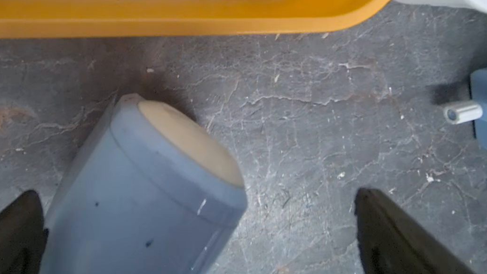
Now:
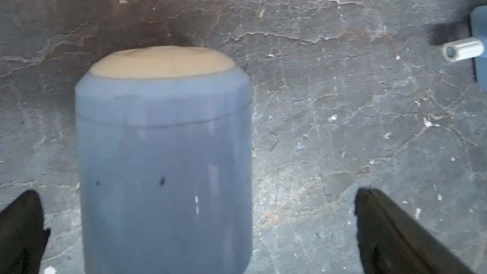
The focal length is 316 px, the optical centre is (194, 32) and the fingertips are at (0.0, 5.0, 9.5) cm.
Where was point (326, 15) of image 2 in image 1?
[336, 79]
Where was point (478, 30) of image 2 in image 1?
[477, 93]
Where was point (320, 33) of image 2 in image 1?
[330, 95]
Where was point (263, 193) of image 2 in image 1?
[275, 247]
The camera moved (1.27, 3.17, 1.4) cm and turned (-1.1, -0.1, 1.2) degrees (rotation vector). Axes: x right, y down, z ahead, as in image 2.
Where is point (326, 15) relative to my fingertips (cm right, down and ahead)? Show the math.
Same point in image 1: (336, 79)
Lens distortion: small, but non-square pixels can throw off triangulation
Estimated depth ~ 18.9 cm
Right of the camera = (x - centre x) * depth / focal length = (326 - 194) * 18.9 / 316 = 7.9 cm
Down from the camera = (y - centre y) * depth / focal length = (15 - 32) * 18.9 / 316 = -1.0 cm
Offset = (right, down, depth) - fingertips = (7.9, -1.0, 18.9) - (0.0, 5.0, 9.5) = (7.9, -6.0, 9.4) cm
Would closing now pinch that exact spot? no
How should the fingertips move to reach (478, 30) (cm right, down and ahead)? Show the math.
Same point in image 1: (477, 93)
Lens distortion: small, but non-square pixels can throw off triangulation
Estimated depth ~ 20.4 cm
Right of the camera = (x - centre x) * depth / focal length = (478 - 194) * 20.4 / 316 = 18.3 cm
Down from the camera = (y - centre y) * depth / focal length = (30 - 32) * 20.4 / 316 = -0.1 cm
Offset = (right, down, depth) - fingertips = (18.3, -0.1, 20.4) - (0.0, 5.0, 9.5) = (18.3, -5.1, 10.9) cm
Would closing now pinch that exact spot? no
